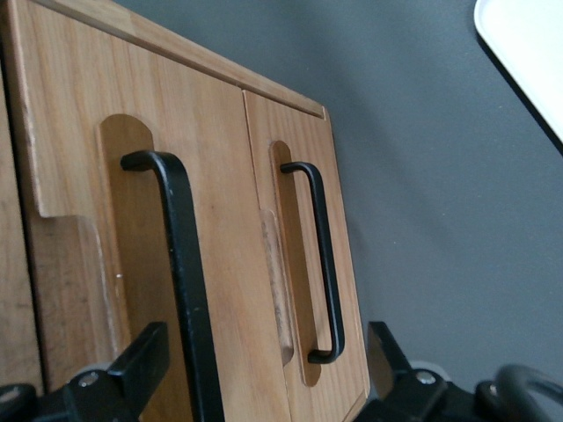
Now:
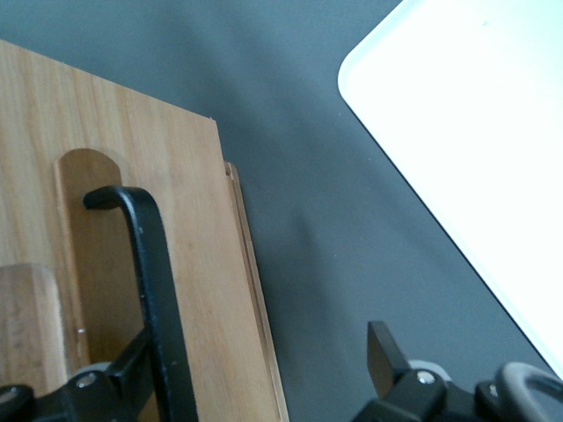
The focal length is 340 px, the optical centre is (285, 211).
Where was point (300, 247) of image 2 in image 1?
[400, 203]
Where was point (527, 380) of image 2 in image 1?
on the gripper
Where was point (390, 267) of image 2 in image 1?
[511, 229]
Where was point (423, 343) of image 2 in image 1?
[544, 314]
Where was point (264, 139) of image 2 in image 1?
[365, 81]
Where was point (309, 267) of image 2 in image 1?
[409, 225]
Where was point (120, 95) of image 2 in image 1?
moved
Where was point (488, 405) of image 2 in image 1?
on the gripper
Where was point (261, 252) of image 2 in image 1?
[352, 207]
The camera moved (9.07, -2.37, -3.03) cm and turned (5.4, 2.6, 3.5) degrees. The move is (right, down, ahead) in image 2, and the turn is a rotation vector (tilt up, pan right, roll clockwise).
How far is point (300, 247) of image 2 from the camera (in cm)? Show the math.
In image 1: (400, 203)
Lens distortion: small
With the camera's turn undone = (400, 203) rotated by (-5.4, -2.6, -3.5) degrees = (383, 228)
Shift in x = 383 - 300 = 83 px
Pixels from centre = 383 - 285 = 98 px
Depth = (focal length * move right - pixels from centre * move ahead) / shift = (340 * 9.07 - 98 * (-3.03)) / 83 = (3083.8 - (-296.94)) / 83 = 3380.74 / 83 = 40.7 cm
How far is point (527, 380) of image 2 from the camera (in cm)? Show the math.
In image 1: it moves with the camera, so can't triangulate
Depth by eye: about 9.8 cm
